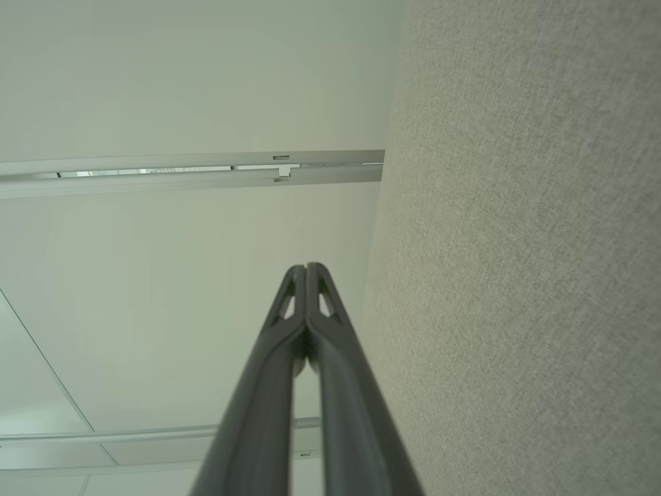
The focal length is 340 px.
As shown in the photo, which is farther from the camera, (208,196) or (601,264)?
(208,196)

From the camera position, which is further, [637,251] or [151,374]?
[151,374]

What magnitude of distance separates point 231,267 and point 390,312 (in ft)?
1.894

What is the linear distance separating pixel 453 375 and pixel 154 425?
52.34 inches

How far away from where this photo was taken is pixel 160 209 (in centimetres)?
75.1

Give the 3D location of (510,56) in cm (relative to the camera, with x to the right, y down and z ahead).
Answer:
(9.5, -10.2, 18.8)

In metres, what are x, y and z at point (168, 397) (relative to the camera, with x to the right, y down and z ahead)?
(-0.559, 0.520, 1.128)

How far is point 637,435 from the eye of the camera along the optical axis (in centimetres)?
13.6

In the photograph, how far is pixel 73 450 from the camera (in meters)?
1.229

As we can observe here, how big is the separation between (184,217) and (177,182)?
9.2 centimetres

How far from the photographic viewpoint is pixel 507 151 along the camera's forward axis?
0.195 meters

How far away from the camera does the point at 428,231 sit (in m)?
0.288

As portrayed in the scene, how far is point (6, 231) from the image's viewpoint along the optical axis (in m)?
0.718

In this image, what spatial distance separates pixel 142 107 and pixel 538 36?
0.680m

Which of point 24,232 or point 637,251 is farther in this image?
point 24,232

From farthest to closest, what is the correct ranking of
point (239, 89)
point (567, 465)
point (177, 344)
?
1. point (177, 344)
2. point (239, 89)
3. point (567, 465)

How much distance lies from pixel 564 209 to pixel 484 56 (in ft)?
0.360

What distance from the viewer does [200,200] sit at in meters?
0.756

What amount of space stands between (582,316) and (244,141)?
0.672m

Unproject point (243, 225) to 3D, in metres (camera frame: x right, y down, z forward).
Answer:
(-0.209, -0.054, 0.807)

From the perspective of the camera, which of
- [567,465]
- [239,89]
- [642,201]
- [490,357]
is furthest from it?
[239,89]

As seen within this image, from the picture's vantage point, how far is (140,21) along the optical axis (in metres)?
0.557

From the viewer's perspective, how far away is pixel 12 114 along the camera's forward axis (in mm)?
590
